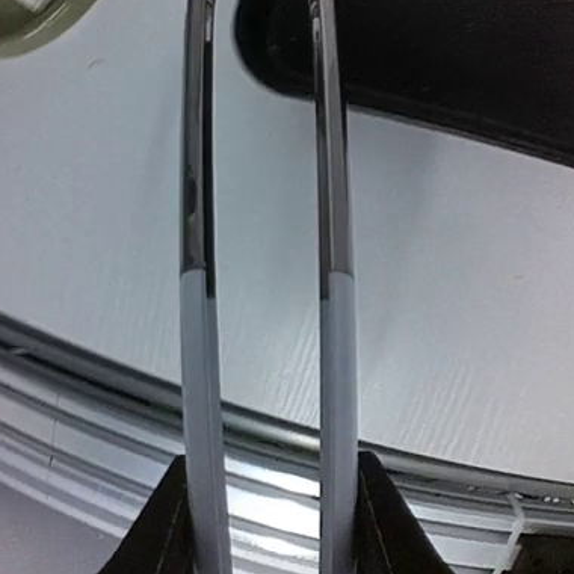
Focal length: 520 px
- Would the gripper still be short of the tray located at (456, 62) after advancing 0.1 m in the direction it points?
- Yes.
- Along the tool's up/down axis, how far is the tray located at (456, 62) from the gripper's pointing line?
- 0.045 m up.
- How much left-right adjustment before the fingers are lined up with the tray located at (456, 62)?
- 0.100 m to the right.
